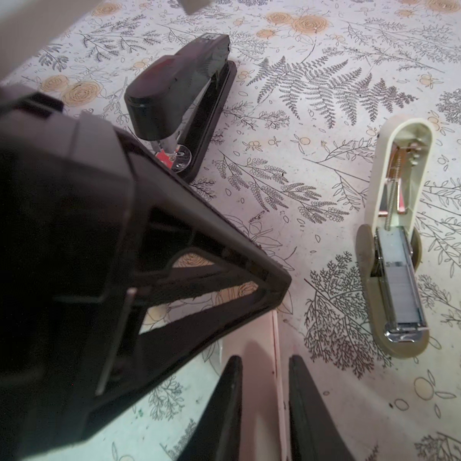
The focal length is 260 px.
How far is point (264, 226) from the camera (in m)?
0.176
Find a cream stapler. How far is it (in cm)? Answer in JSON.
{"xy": [389, 241], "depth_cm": 14.2}
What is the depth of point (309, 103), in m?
0.239
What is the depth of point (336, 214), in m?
0.178
